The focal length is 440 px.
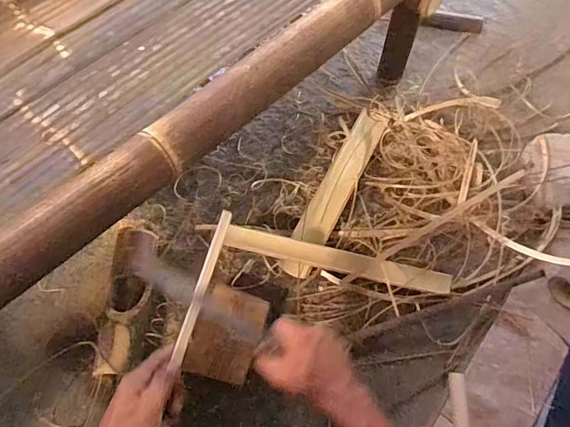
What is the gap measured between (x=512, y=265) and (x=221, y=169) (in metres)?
0.650

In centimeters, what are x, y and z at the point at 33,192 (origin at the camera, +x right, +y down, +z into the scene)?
(-32.9, -2.7, 57.5)

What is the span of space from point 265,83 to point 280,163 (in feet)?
1.162

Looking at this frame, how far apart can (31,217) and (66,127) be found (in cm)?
16.1

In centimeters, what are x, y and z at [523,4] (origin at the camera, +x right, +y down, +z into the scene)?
(70.4, -61.5, 129.7)

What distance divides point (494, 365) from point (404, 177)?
0.406m

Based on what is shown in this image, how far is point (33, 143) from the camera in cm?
61.6

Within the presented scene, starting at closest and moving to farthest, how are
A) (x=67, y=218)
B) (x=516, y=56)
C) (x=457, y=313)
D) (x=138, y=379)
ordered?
(x=138, y=379), (x=67, y=218), (x=457, y=313), (x=516, y=56)

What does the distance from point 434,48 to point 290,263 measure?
74.9 centimetres

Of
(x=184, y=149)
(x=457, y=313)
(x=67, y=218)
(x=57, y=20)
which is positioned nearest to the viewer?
(x=67, y=218)

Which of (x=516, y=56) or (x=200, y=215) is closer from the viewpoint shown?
(x=200, y=215)

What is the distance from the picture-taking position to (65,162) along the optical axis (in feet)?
1.957

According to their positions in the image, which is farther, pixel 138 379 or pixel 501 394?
pixel 501 394

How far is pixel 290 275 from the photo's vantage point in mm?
868

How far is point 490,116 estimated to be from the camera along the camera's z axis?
101.5 cm

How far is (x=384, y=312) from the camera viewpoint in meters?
0.829

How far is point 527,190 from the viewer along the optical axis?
93.7 centimetres

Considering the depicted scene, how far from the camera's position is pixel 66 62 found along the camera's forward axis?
68.2 cm

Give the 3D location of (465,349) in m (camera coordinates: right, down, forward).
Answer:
(0.336, 0.252, 0.818)

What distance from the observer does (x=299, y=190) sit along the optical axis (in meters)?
0.965

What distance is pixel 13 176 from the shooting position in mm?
598

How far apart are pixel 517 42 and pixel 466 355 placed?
0.893m

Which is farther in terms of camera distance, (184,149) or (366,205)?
(366,205)
